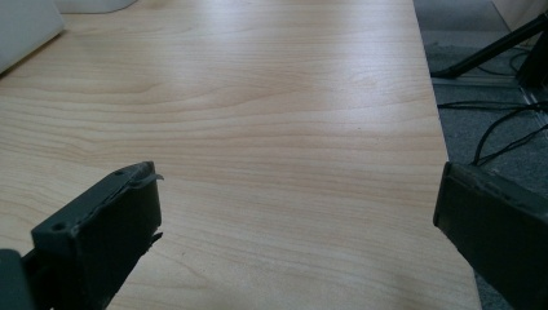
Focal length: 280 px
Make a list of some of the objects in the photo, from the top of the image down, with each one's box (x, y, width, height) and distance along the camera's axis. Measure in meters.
- black metal stand leg: [430, 12, 118, 67], 1.109 m
- black cable: [437, 101, 88, 9], 1.093 m
- black cable: [470, 102, 78, 63], 1.016 m

